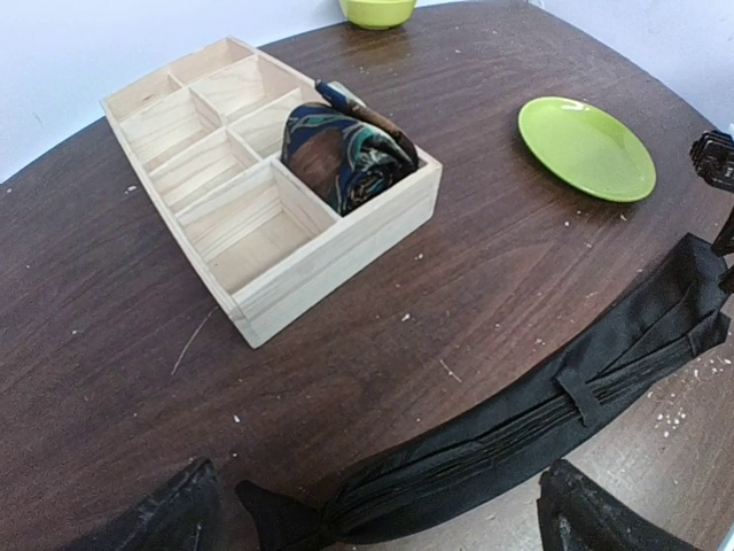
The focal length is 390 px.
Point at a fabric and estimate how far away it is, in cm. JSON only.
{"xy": [342, 148], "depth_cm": 20.4}
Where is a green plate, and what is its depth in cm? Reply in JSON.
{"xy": [587, 148], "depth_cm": 33.6}
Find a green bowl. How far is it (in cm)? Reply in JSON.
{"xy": [368, 14], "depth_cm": 42.0}
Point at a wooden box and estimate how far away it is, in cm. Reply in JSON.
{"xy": [279, 243], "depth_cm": 26.7}
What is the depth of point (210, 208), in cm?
22.9
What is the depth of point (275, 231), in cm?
27.3
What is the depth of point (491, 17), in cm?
51.0
